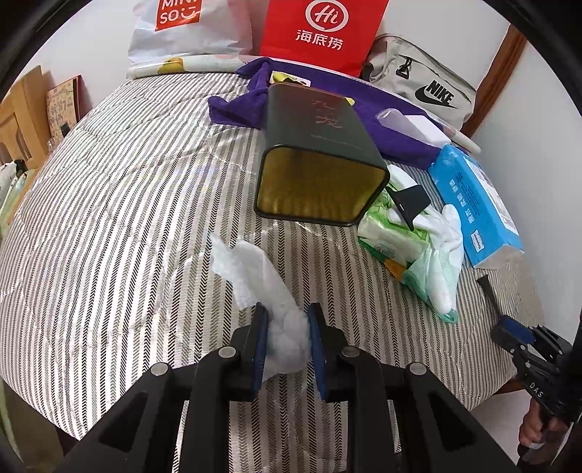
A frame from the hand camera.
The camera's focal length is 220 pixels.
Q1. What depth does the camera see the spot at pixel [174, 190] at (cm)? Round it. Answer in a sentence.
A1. The spot at pixel [174, 190] is at a depth of 15 cm.

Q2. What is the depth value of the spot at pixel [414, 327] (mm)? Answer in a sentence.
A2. Measured from the camera, the spot at pixel [414, 327] is 143 mm away.

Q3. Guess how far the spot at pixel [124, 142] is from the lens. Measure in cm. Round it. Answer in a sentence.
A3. Along the camera's viewing axis, the spot at pixel [124, 142] is 17 cm out.

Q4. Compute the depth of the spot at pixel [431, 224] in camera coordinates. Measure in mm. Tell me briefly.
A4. The spot at pixel [431, 224] sits 143 mm from the camera.

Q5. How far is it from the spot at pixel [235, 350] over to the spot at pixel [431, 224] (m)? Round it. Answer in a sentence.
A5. The direct distance between the spot at pixel [235, 350] and the spot at pixel [431, 224] works out to 0.16 m.

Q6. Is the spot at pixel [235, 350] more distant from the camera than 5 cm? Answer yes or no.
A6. yes

